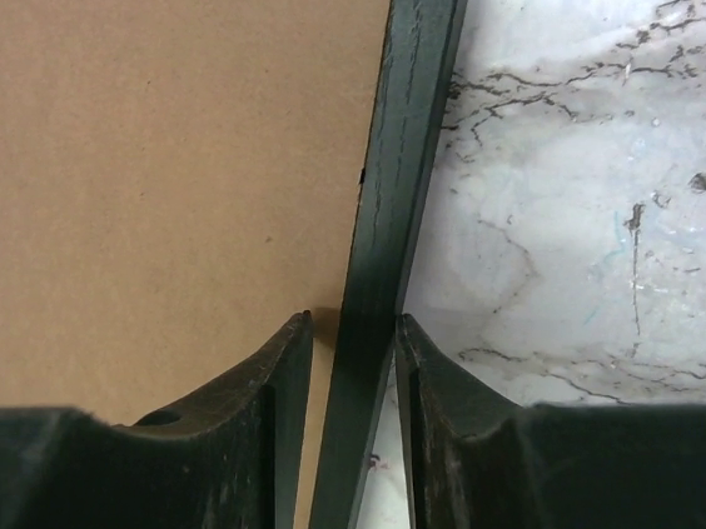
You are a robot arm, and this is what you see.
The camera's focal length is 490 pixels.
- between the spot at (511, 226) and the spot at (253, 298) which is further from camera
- The spot at (253, 298) is deeper.
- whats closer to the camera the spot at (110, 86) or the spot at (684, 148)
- Closer: the spot at (684, 148)
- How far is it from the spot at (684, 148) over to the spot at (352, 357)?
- About 10.5 centimetres apart.
